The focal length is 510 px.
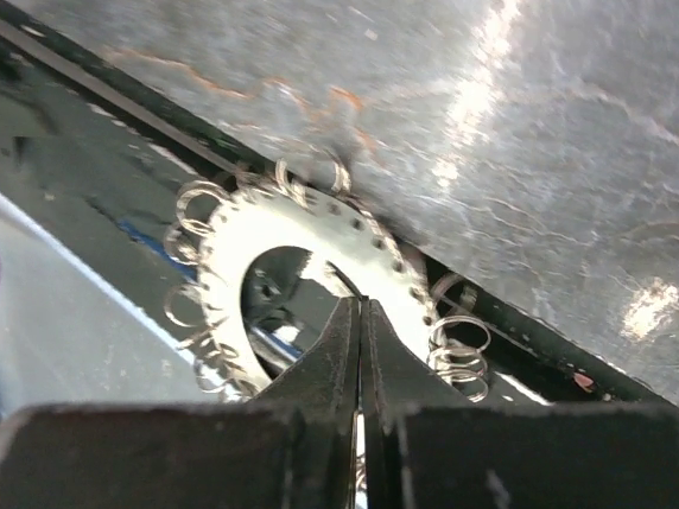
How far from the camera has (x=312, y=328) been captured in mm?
238

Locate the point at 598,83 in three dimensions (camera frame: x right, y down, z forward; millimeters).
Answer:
(70, -46, 133)

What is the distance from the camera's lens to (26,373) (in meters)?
0.51

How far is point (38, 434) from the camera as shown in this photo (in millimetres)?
34

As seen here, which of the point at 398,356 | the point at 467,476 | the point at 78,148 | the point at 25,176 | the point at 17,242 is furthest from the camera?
the point at 17,242

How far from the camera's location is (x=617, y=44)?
0.13 m

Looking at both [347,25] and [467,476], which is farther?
[347,25]

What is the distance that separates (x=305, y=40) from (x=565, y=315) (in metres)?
0.13

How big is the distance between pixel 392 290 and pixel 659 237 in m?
0.09

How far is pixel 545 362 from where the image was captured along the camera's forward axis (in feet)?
0.59

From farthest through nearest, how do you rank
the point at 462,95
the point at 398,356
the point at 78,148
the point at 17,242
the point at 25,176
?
the point at 17,242 → the point at 25,176 → the point at 78,148 → the point at 462,95 → the point at 398,356

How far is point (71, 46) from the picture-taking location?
0.27 m

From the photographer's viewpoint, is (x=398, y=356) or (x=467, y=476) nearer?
(x=467, y=476)

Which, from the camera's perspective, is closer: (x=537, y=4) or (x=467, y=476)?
(x=467, y=476)

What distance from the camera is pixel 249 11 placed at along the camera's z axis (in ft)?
0.63

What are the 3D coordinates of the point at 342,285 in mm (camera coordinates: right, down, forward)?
(2, 13, 214)

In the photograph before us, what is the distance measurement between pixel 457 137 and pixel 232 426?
14.5 centimetres

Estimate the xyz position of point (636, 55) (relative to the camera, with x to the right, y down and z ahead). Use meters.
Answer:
(0.076, -0.051, 0.125)

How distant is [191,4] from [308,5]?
0.199 ft

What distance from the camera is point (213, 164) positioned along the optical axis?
0.801ft

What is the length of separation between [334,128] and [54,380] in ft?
1.35

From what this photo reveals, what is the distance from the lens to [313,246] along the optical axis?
0.695ft
